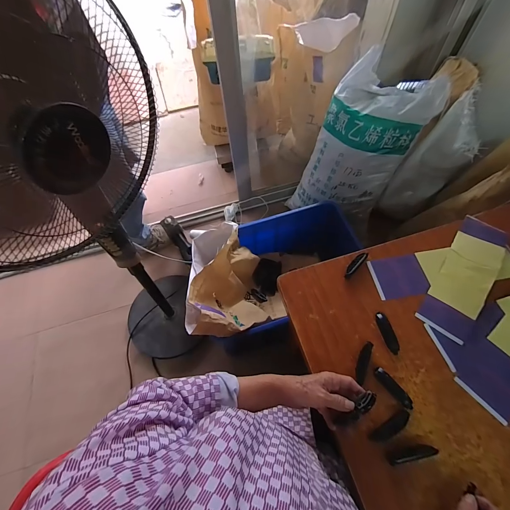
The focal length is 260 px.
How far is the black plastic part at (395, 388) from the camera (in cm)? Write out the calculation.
Opposite edges: (375, 368), (412, 409)
Real size: about 9.9 cm
Apparent size = sqrt((412 - 375)^2 + (409 - 368)^2) = 55 px
Depth = focal length * real size / apparent size = 260 * 9.9 / 55 = 46.8 cm
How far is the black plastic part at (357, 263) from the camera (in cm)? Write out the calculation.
Opposite edges: (367, 252), (344, 277)
Real size: about 7.6 cm
Apparent size = sqrt((367 - 344)^2 + (277 - 252)^2) = 34 px
Depth = focal length * real size / apparent size = 260 * 7.6 / 34 = 58.1 cm
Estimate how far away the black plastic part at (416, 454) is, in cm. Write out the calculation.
Opposite edges: (387, 459), (437, 449)
Real size: about 8.3 cm
Apparent size = sqrt((437 - 387)^2 + (459 - 449)^2) = 51 px
Depth = focal length * real size / apparent size = 260 * 8.3 / 51 = 42.3 cm
